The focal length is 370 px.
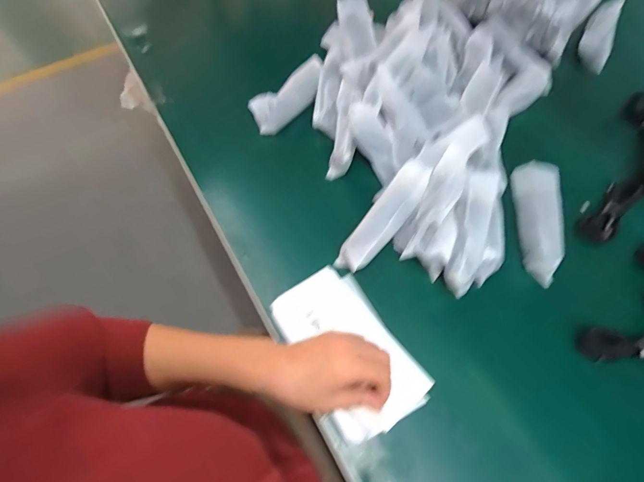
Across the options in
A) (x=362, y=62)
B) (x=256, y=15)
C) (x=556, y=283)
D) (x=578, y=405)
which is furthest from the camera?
(x=256, y=15)

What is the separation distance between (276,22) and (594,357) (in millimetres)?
1035

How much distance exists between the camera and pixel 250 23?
3.230ft

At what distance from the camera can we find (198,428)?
0.259m

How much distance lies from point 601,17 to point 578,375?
1.992 feet

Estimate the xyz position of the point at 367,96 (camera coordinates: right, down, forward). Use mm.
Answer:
(63, -199, 512)

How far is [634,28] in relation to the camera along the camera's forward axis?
626 mm

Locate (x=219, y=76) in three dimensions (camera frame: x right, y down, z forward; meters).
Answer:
(-0.289, -0.467, 1.054)

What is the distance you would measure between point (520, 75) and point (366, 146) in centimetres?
29.2

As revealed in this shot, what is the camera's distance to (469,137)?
1.492ft

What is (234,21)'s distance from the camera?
97.3cm

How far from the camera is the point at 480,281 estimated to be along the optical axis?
0.442m

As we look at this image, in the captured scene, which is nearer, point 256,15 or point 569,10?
point 569,10

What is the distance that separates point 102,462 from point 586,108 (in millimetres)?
723

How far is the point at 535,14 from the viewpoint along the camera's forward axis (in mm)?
590

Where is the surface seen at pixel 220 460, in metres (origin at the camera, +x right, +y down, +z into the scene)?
(-0.067, 0.144, 0.244)

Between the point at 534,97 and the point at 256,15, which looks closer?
the point at 534,97

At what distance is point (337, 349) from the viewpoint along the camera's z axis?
0.358 m

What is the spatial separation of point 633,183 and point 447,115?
0.836ft

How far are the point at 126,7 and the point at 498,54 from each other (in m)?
0.779

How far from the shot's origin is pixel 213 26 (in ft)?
3.179

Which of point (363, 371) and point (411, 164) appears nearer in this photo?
point (363, 371)

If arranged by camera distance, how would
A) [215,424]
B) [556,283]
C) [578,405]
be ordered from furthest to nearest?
[556,283] > [578,405] > [215,424]
